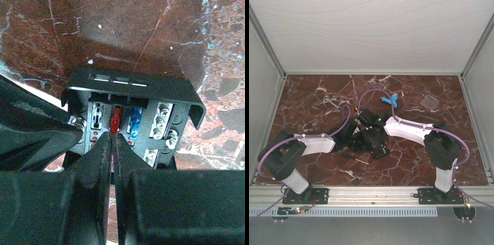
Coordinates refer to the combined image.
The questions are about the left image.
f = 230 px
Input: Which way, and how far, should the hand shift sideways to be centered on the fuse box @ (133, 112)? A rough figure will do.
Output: Right: 2 centimeters.
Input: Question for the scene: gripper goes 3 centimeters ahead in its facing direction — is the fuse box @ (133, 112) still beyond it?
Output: No.
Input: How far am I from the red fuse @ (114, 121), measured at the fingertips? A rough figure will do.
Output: Roughly 1 centimeter.
